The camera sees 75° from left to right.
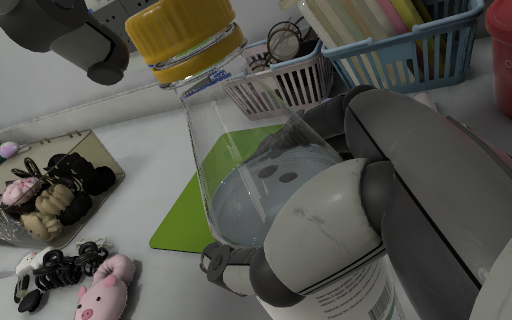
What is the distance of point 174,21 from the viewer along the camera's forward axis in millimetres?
87

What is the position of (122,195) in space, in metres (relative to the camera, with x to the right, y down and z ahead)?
(-0.199, 0.053, 0.496)

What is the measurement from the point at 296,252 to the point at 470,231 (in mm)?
39

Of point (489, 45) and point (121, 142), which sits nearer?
point (489, 45)

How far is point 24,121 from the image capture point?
0.955 meters

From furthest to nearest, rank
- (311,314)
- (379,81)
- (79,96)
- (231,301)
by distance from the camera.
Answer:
(79,96), (379,81), (231,301), (311,314)

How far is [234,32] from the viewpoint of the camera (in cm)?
9.7

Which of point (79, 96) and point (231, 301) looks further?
point (79, 96)

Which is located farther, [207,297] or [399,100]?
[207,297]

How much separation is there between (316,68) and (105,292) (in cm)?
34.6

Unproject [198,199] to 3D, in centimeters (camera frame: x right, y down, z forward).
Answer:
(-6.9, 4.7, 40.0)

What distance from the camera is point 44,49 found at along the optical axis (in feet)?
0.234

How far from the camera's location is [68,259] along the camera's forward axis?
382mm

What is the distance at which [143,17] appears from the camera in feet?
0.286

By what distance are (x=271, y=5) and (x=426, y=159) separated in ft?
1.548

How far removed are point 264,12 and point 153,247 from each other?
362 millimetres

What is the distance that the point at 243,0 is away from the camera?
0.493 meters

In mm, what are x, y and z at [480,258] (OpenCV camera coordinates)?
(34, 15, 51)

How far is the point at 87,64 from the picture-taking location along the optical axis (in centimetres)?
7.5

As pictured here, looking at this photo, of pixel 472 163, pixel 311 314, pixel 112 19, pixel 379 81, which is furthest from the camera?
pixel 112 19

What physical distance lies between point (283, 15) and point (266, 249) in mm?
462

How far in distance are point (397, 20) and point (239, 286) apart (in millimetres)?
332

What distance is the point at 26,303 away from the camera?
0.369 m
